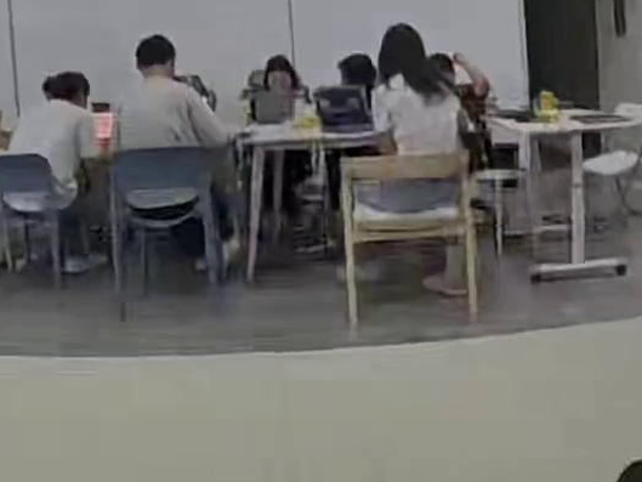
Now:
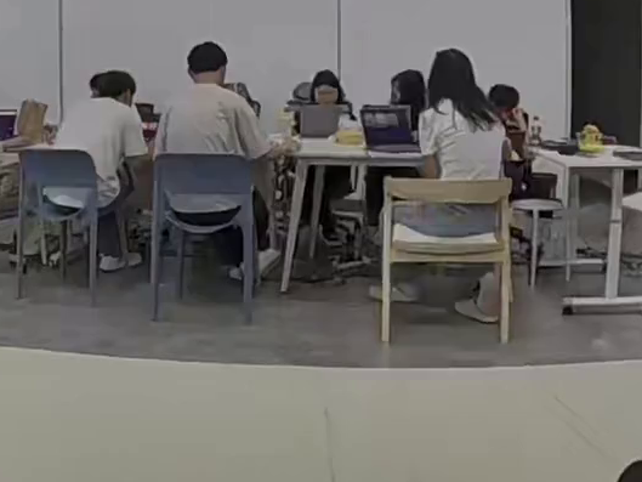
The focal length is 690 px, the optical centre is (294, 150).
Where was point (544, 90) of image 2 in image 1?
[499, 60]
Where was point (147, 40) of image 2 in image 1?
[99, 38]
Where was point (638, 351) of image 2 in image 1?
[609, 313]
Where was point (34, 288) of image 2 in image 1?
[0, 296]
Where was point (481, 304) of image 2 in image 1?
[448, 278]
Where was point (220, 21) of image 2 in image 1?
[167, 14]
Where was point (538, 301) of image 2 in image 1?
[505, 271]
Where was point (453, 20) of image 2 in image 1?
out of view
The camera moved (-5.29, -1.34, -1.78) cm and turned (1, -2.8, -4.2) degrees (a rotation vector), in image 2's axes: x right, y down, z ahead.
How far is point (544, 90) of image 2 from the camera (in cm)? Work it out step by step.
In image 1: (499, 60)
Lens distortion: too large to triangulate
Depth ≈ 600.7 cm
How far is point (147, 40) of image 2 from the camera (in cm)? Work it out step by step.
In image 1: (99, 38)
Lens distortion: too large to triangulate
Depth ≈ 619.0 cm
